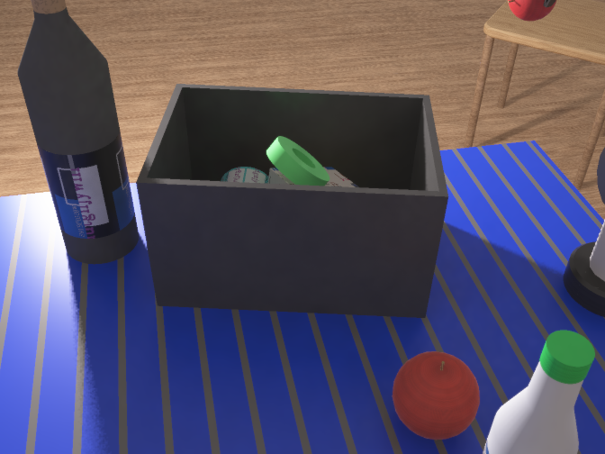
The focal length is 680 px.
The difference in camera distance, the point at (546, 20) minus the point at (335, 135), is 125.6 cm.
The difference in camera distance, the point at (367, 185) minus the bottle near (77, 136), is 17.4 cm.
From the lens, the point at (206, 268) is about 72.2 cm away.
The distance from the camera to the point at (429, 251) is 69.1 cm.
